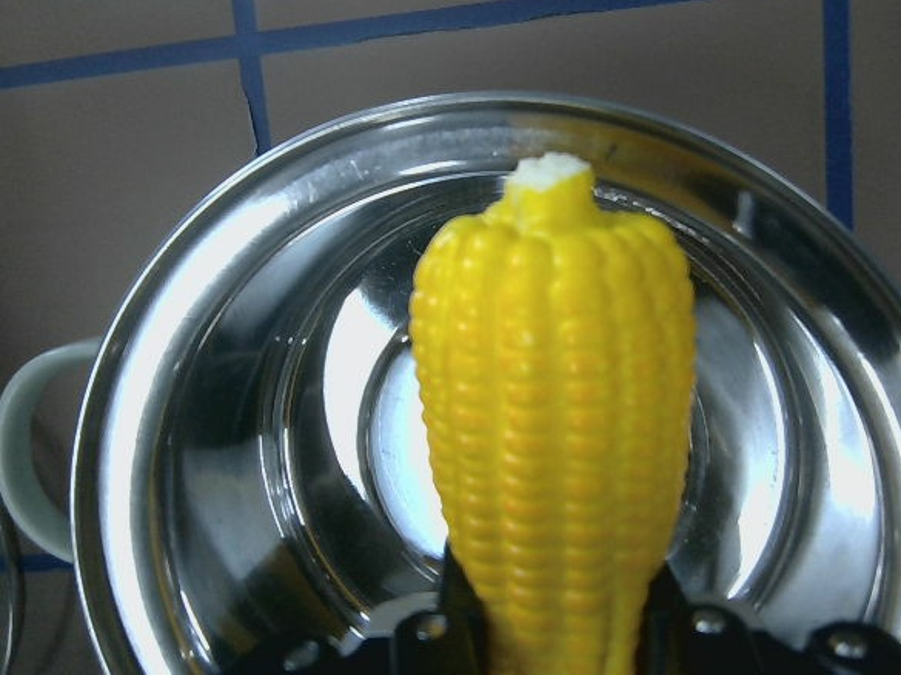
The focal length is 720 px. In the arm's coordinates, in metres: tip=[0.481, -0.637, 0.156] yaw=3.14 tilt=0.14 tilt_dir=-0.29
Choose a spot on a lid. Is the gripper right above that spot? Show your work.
Lid: pixel (257, 504)
Spot straight below the gripper: (549, 565)
Gap right in the image ~ -0.111 m
Gap up in the image ~ -0.017 m (measured in the arm's xy plane; from this camera angle, the point appears above the landing spot)
Image right, in the arm's axes = (cos(yaw), sin(yaw)) = (cos(3.14), sin(3.14)) = (-1.000, 0.002)
Image up, in the arm's axes = (-sin(yaw), cos(yaw)) = (-0.002, -1.000)
Move = gap right * image right + gap up * image up = -0.111 * (-1.000, 0.002) + (-0.017) * (-0.002, -1.000) = (0.111, 0.017) m
New position = tip + move = (0.481, -0.637) + (0.111, 0.017) = (0.592, -0.620) m
Length of the move = sqrt(0.111**2 + 0.017**2) = 0.112 m
Lined up (within 0.02 m)? 0.112 >= 0.02, so no
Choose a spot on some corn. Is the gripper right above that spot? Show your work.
Corn: pixel (552, 321)
Spot straight below the gripper: (549, 565)
Gap right in the image ~ 0.005 m
Gap up in the image ~ 0.058 m
Image right, in the arm's axes = (cos(yaw), sin(yaw)) = (cos(3.14), sin(3.14)) = (-1.000, 0.002)
Image up, in the arm's axes = (-sin(yaw), cos(yaw)) = (-0.002, -1.000)
Move = gap right * image right + gap up * image up = 0.005 * (-1.000, 0.002) + 0.058 * (-0.002, -1.000) = (-0.005, -0.058) m
New position = tip + move = (0.481, -0.637) + (-0.005, -0.058) = (0.476, -0.695) m
Length of the move = sqrt((-0.005)**2 + (-0.058)**2) = 0.058 m
Lined up (within 0.02 m)? 0.058 >= 0.02, so no
